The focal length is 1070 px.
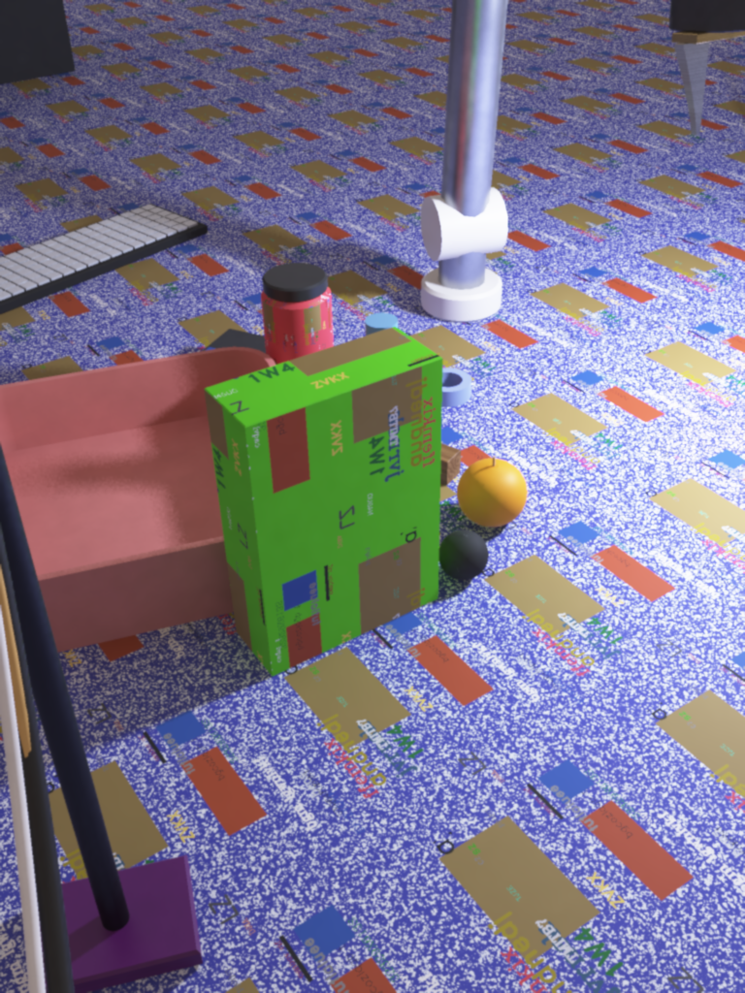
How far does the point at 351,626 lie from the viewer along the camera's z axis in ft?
2.775

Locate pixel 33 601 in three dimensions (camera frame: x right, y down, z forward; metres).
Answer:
(-0.154, 0.048, 0.485)

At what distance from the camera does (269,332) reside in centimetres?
107.0

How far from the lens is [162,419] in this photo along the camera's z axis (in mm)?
1114

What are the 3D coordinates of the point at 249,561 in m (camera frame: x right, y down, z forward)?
(-0.089, 0.047, 0.773)

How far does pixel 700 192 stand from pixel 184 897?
134.6cm

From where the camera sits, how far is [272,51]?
7.713 ft

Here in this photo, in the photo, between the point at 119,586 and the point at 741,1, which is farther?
the point at 119,586

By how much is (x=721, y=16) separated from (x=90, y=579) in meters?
0.588

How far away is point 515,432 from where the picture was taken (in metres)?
1.094

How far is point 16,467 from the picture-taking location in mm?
1056

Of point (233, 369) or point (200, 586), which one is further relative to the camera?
point (233, 369)

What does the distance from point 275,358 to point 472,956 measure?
629mm

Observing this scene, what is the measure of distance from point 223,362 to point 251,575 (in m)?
0.379

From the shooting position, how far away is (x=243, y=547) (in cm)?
77.3

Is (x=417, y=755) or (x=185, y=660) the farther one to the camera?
(x=185, y=660)

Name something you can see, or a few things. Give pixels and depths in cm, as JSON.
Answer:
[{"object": "box", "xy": [329, 493], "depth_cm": 75.9}, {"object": "ball", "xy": [463, 555], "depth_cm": 88.2}]

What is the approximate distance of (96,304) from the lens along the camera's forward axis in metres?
1.353
